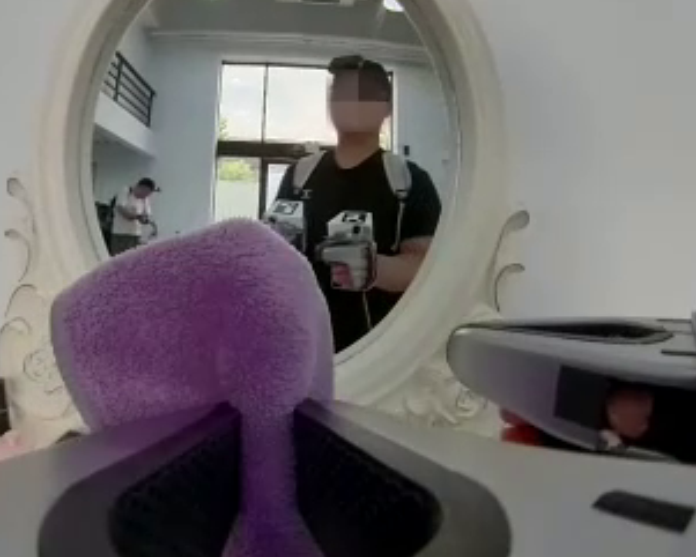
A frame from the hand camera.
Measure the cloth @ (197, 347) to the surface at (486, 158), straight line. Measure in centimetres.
about 38.0 cm
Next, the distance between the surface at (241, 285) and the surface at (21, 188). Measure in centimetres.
about 37.5 cm
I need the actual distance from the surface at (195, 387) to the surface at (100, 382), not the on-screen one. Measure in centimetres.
about 3.1 cm
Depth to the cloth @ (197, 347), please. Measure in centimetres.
about 9.9 cm
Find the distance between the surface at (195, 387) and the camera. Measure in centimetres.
about 9.9 cm
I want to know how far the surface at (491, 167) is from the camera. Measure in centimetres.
about 38.3 cm
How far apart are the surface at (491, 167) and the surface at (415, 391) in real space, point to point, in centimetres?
about 26.9 cm
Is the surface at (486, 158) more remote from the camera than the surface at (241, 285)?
yes
